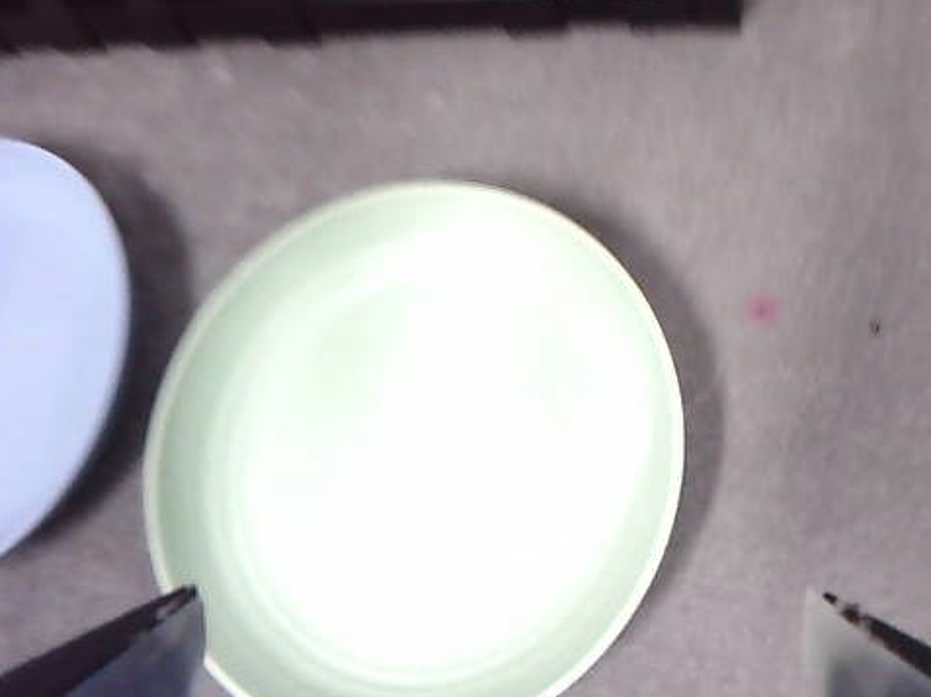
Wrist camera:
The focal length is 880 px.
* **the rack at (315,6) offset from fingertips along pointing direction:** 302 millimeters
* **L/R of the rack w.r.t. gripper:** left
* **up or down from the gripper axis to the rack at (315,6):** up
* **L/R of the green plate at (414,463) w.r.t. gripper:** left
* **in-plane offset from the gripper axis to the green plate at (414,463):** left by 42 millimeters and down by 55 millimeters
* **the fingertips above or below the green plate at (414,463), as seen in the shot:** below
